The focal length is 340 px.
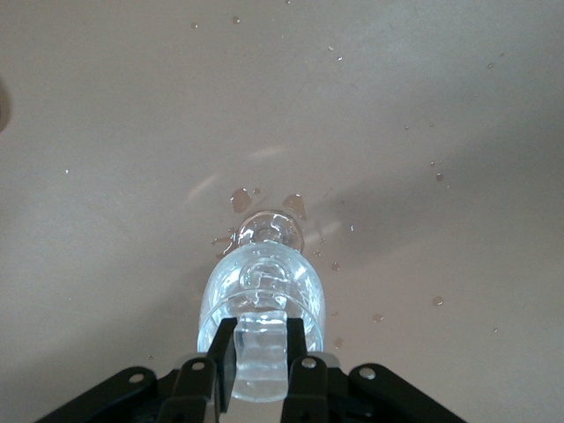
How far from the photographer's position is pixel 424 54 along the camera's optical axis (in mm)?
329

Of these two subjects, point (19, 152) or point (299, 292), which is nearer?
point (299, 292)

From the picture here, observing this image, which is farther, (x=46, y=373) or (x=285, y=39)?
(x=46, y=373)

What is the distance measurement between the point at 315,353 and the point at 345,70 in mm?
284

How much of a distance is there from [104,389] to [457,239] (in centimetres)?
35.5

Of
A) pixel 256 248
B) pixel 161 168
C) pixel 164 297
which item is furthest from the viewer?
pixel 164 297

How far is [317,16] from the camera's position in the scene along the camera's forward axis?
0.323 meters

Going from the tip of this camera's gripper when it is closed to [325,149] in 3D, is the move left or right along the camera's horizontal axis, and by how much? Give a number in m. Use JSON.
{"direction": "right", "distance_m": 0.053}

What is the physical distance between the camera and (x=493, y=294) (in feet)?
1.230

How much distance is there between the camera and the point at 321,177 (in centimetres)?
35.0

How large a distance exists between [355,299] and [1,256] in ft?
1.268

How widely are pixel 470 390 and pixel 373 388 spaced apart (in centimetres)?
38.5

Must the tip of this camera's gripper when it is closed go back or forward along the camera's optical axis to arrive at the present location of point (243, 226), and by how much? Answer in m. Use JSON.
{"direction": "forward", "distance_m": 0.195}

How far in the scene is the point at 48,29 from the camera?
12.75 inches

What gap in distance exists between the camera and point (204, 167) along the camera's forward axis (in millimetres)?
348

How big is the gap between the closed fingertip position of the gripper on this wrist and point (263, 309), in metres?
0.013

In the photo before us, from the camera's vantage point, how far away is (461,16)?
32.3 cm

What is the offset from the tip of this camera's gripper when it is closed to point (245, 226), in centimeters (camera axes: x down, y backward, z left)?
(-4.6, -19.4, 3.0)

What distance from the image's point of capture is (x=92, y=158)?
13.62 inches

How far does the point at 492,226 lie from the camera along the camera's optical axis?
0.360 metres

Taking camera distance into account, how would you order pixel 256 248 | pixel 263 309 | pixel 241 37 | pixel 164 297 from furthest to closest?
1. pixel 164 297
2. pixel 241 37
3. pixel 256 248
4. pixel 263 309

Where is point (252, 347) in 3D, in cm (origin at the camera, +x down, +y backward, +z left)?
(6.2, -15.7, 1.5)

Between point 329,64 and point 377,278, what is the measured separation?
0.227m

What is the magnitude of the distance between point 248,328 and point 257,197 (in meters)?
0.209

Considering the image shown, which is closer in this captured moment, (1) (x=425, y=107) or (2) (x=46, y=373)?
(1) (x=425, y=107)

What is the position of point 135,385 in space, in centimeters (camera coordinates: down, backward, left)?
(5.3, -10.4, 4.6)

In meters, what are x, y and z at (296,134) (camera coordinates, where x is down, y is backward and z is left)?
(-0.079, -0.343, -0.013)
